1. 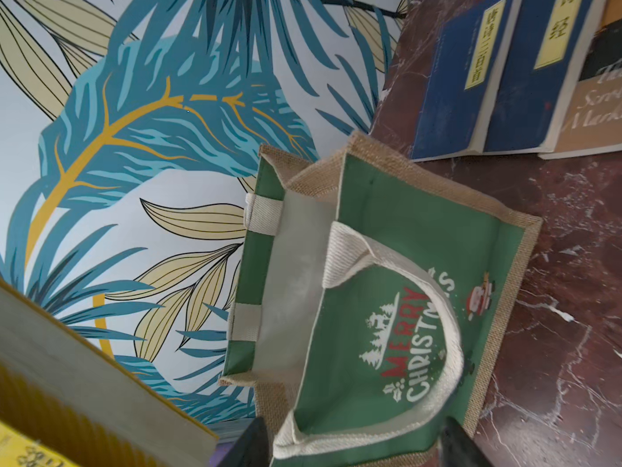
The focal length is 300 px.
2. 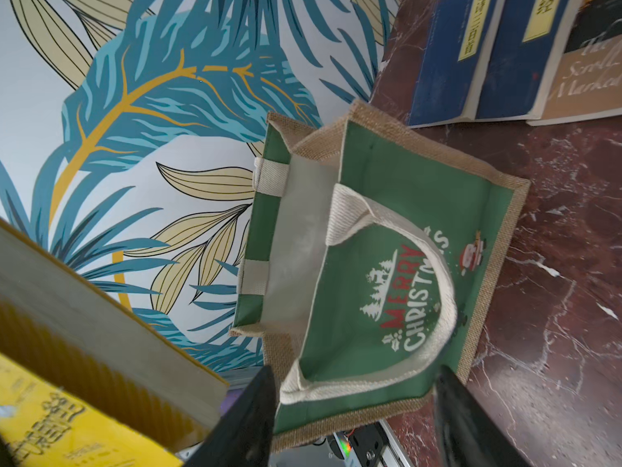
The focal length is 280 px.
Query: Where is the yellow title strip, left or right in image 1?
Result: right
